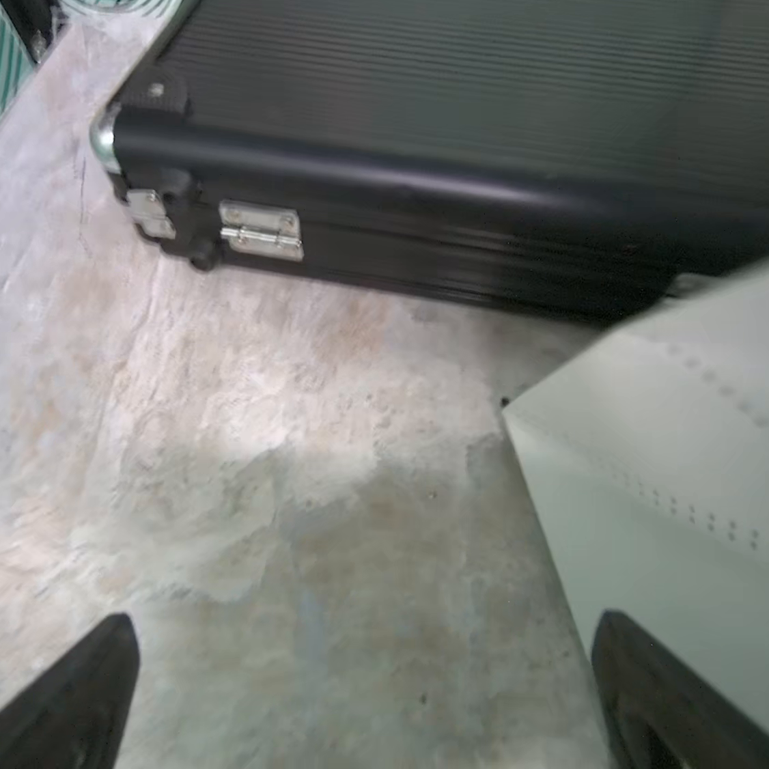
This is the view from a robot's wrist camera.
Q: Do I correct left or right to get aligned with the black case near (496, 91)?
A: right
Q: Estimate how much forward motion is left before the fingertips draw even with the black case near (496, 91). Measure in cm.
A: 14.0
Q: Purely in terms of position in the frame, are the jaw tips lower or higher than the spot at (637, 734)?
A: higher
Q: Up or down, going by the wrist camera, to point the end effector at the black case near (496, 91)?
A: up
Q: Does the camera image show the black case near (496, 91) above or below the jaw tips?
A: above
